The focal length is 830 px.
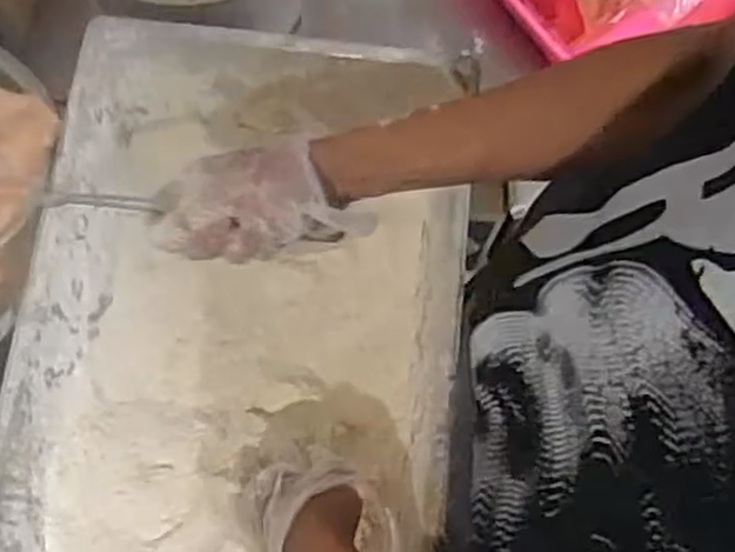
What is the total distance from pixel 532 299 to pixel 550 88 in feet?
0.534

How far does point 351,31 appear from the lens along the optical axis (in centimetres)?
91.5

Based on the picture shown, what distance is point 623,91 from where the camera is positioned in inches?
19.85

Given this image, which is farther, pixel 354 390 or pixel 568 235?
pixel 354 390

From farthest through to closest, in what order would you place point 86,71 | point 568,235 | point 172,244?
1. point 86,71
2. point 172,244
3. point 568,235

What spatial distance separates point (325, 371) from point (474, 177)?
261 millimetres

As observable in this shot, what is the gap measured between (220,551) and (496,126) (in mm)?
416

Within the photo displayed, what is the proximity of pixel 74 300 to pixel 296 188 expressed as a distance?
0.267m

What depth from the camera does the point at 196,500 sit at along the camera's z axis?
2.296 ft

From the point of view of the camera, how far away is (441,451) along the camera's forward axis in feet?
1.935

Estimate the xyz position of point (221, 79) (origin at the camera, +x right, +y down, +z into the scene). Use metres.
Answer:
(-0.129, -0.172, 0.741)

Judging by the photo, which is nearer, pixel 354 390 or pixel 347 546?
pixel 347 546

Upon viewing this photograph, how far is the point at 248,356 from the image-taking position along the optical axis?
74.4cm

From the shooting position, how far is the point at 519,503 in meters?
0.400

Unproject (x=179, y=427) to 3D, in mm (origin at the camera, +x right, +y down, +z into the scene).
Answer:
(-164, 132, 707)

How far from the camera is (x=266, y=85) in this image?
2.435 feet

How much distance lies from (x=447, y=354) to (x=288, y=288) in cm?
20.5

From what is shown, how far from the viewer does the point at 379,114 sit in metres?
0.774

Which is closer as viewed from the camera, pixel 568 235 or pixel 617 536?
pixel 617 536

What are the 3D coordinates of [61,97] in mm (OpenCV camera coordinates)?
(-317, -184, 861)

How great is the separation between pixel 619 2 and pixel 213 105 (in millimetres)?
419

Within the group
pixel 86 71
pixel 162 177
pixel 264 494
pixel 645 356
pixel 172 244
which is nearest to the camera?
pixel 645 356

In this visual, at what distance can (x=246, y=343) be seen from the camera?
29.49 inches
